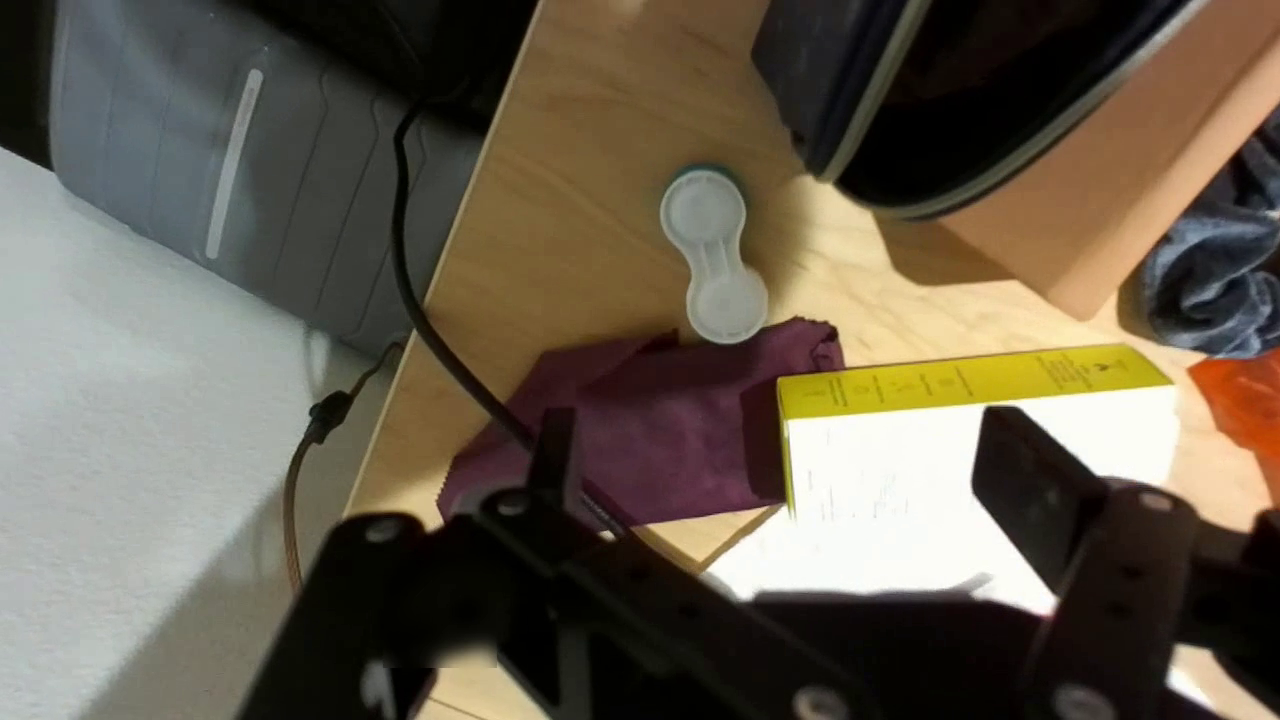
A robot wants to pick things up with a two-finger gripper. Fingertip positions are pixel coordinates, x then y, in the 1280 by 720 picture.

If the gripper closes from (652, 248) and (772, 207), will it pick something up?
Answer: No

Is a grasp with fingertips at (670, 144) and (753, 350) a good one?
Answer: Yes

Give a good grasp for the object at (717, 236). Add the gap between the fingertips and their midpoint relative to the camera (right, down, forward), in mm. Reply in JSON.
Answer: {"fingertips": [[656, 267], [782, 237]], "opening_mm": 47, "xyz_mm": [27, -40, 269]}

